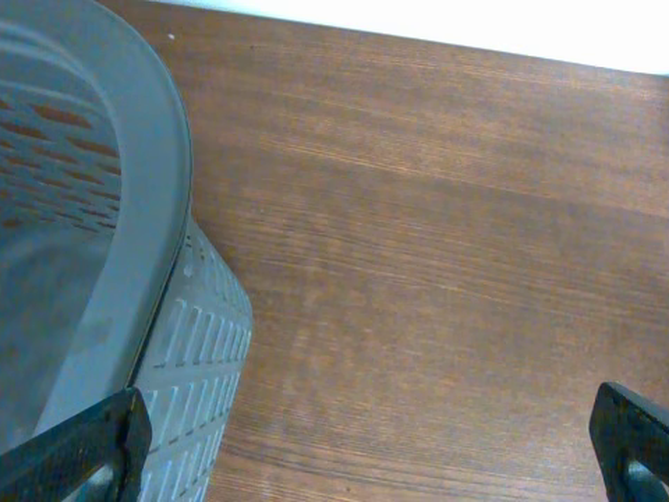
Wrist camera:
The estimated depth of the spot at (206,333) from the camera is 10.0 inches.
Comparing how far the spot at (489,315) and the spot at (179,135) are from the camera, the farther is the spot at (489,315).
The spot at (103,162) sits 10.4 inches from the camera.
Looking at the spot at (661,134) and the spot at (151,201), the one further back is the spot at (661,134).
